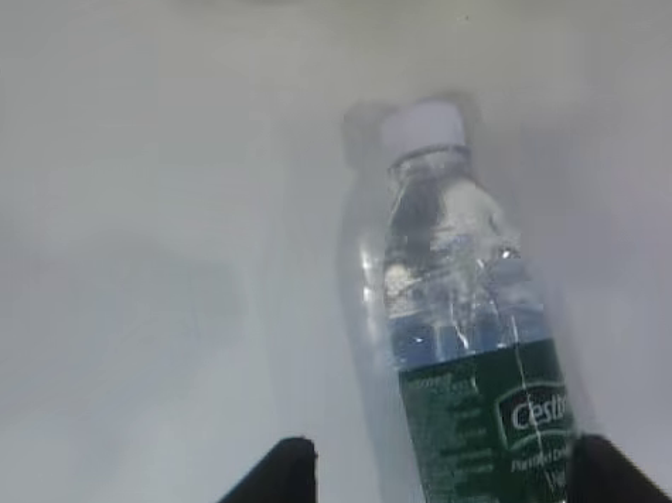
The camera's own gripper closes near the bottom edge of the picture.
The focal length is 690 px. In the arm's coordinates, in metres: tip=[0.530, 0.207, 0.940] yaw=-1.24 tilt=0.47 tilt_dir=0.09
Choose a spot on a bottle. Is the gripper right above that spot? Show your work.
Bottle: pixel (474, 410)
Spot straight below the gripper: (388, 417)
Gap right in the image ≈ 0.026 m
Gap up in the image ≈ 0.007 m
Image right, in the arm's axes = (cos(yaw), sin(yaw)) = (cos(-1.24), sin(-1.24)) = (0.325, -0.946)
Image up, in the arm's axes = (-sin(yaw), cos(yaw)) = (0.946, 0.325)
Move = gap right × image right + gap up × image up = 0.026 × (0.325, -0.946) + 0.007 × (0.946, 0.325) = (0.015, -0.022) m
Goal = tip + move = (0.530, 0.207) + (0.015, -0.022) = (0.545, 0.185) m
Distance to move = √(0.015² + (-0.022)²) = 0.027 m
Lined up (within 0.02 m)? 0.027 ≥ 0.02, so no
